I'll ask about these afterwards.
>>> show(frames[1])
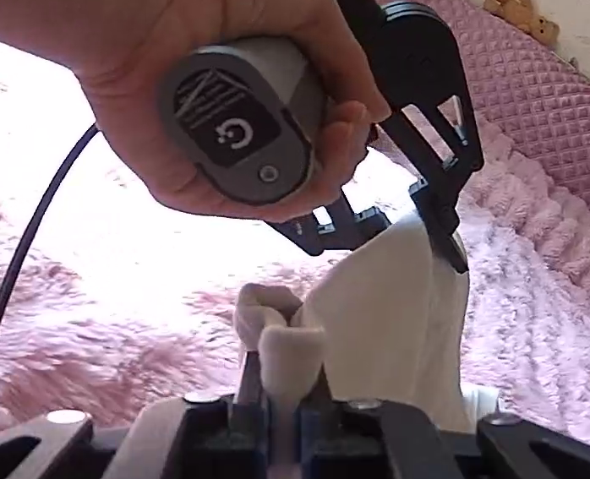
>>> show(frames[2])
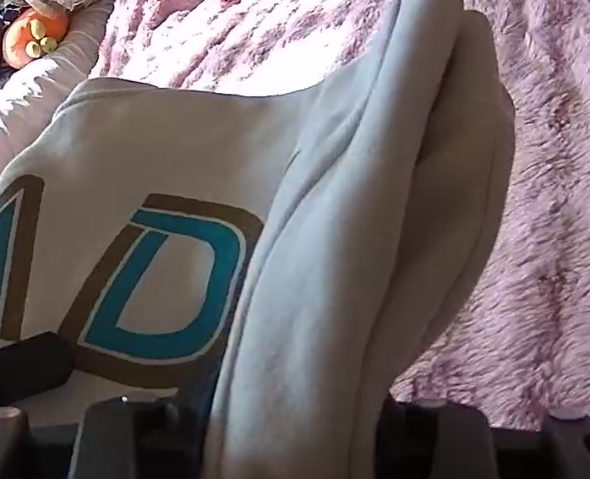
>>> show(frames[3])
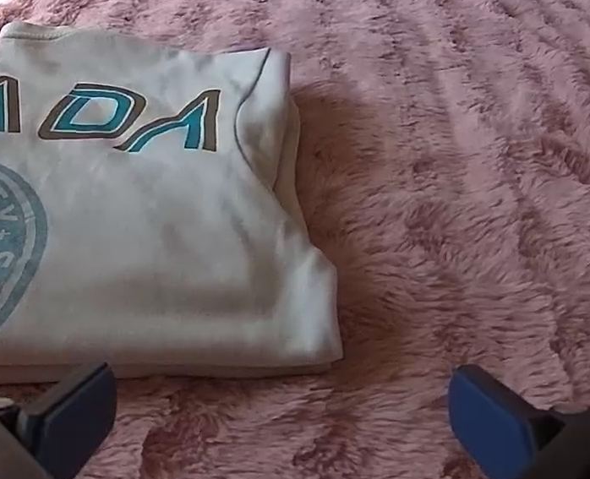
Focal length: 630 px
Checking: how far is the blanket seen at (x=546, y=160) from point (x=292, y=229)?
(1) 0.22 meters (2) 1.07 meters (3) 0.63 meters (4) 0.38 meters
1
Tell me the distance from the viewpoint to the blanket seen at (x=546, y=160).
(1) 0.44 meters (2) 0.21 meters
1
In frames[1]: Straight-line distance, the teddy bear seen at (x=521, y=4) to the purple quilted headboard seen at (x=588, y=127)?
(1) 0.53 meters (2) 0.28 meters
1
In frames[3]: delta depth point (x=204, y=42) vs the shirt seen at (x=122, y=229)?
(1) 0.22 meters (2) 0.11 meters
1
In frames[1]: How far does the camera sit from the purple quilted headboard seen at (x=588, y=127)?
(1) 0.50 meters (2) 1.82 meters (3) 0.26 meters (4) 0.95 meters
2
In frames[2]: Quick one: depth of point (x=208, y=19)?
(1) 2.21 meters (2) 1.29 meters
2
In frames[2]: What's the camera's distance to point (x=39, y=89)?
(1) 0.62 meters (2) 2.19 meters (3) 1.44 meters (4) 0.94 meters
3
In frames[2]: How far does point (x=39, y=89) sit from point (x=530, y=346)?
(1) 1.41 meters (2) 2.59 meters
1
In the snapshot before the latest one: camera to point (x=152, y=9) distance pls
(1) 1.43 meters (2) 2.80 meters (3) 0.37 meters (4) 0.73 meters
1
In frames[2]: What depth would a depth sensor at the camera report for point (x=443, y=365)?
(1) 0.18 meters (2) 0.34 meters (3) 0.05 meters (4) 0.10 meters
2
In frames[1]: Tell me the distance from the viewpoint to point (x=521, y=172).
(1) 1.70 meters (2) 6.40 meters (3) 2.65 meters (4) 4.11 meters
1
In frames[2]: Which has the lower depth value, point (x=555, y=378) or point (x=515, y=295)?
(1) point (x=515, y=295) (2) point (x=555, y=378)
2
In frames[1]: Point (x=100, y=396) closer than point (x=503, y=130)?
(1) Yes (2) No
1
